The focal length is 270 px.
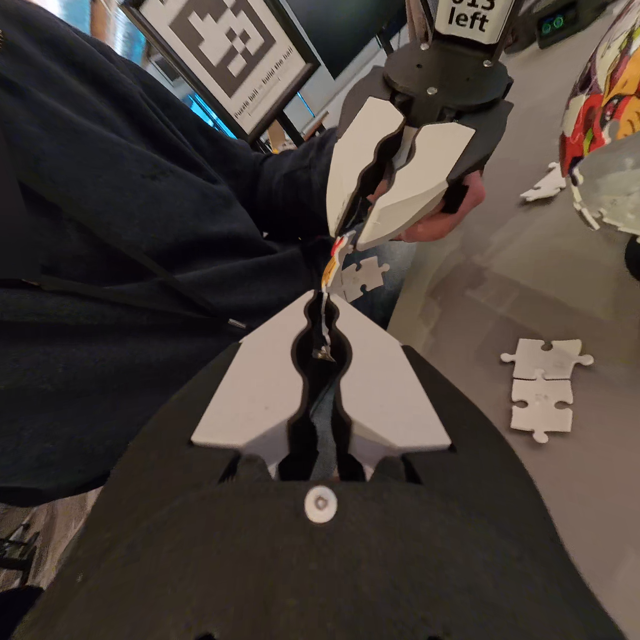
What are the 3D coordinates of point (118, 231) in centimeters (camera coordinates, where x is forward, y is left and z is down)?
(22.9, 17.3, -7.5)

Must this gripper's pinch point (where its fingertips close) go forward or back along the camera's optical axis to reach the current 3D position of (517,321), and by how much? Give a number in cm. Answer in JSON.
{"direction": "forward", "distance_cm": 2.9}

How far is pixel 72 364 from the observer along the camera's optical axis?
0.197 metres

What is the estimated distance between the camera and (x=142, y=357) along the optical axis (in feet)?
0.728

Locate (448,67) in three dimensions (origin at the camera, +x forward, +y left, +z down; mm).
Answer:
(165, -79, -155)

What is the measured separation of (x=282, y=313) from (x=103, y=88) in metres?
0.329

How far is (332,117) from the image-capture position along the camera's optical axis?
163.40 inches

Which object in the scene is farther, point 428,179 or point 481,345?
point 481,345

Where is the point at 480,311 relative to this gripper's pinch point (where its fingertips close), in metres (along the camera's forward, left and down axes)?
(0.053, -0.122, 0.009)

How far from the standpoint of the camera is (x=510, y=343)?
6.92 inches

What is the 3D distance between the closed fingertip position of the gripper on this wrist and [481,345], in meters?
0.122

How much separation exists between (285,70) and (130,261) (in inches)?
25.13

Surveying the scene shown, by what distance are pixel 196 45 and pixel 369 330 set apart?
0.783m

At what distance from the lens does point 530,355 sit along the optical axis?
161mm

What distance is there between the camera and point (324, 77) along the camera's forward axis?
3.797 metres

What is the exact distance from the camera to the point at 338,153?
14.9 cm

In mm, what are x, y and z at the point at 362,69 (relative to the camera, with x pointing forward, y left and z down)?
(3679, -582, -3432)

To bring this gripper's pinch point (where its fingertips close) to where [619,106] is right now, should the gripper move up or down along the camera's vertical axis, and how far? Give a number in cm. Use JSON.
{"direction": "up", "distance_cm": 6.0}

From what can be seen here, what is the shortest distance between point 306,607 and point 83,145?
0.330m

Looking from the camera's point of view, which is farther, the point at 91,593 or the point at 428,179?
the point at 428,179

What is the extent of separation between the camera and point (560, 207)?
21.7cm

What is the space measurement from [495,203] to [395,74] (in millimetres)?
172

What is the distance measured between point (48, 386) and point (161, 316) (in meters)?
0.086

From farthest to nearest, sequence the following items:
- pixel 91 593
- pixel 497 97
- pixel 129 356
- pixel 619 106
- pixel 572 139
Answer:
1. pixel 129 356
2. pixel 497 97
3. pixel 572 139
4. pixel 619 106
5. pixel 91 593

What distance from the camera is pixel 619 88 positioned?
3.68 inches

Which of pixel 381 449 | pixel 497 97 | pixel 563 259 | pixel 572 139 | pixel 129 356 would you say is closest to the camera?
pixel 381 449

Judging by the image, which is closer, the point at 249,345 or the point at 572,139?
the point at 249,345
